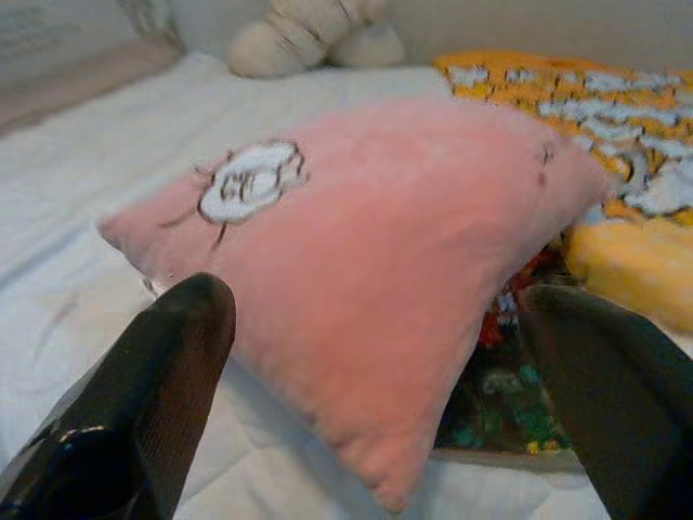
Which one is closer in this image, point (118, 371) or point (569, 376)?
point (118, 371)

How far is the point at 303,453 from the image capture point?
27.9cm

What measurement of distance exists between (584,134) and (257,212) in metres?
0.635

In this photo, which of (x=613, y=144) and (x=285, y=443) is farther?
(x=613, y=144)

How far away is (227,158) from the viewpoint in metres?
0.308

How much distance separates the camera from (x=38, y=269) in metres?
0.411

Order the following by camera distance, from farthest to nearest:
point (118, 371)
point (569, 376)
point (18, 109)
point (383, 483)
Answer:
point (18, 109)
point (383, 483)
point (569, 376)
point (118, 371)

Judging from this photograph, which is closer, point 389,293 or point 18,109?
point 389,293

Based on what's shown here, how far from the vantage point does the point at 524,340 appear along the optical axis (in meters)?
0.106

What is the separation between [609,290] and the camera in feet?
1.214

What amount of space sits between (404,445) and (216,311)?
0.481ft

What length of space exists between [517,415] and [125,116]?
834 millimetres

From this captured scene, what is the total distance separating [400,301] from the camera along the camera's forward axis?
0.228 metres

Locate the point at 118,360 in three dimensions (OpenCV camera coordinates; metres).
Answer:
(-0.034, 0.015, 0.066)

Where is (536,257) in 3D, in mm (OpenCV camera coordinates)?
(171, -1, 397)

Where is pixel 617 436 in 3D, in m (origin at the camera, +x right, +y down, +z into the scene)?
(0.044, 0.029, 0.071)

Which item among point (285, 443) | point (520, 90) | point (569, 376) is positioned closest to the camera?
point (569, 376)

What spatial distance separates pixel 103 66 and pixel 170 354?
3.716 feet

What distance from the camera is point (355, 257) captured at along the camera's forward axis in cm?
23.6

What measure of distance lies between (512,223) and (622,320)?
0.219m

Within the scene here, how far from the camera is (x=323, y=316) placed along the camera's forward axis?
0.223 metres

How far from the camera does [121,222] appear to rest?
30.1 cm

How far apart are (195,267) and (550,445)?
0.241 metres
